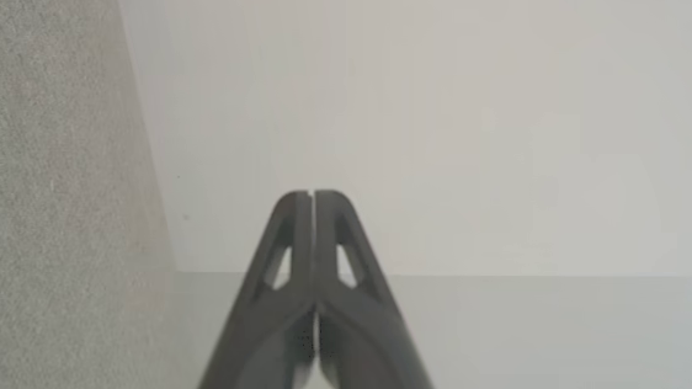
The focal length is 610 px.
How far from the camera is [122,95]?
0.341 metres

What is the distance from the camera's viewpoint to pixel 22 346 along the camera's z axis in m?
0.235

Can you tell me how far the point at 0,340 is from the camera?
22.0cm

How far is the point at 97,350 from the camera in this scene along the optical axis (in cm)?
30.6

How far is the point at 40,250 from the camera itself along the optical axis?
0.244 meters

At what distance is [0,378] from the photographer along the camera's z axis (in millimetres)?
222

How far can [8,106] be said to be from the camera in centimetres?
21.7

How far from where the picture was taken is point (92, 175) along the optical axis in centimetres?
29.9

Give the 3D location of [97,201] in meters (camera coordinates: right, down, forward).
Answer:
(-0.126, 0.004, 0.303)

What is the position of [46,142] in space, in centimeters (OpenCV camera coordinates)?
(-12.6, -2.2, 24.7)

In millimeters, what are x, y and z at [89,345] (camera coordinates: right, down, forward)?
(-124, 72, 297)

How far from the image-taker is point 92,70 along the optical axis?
29.6 centimetres
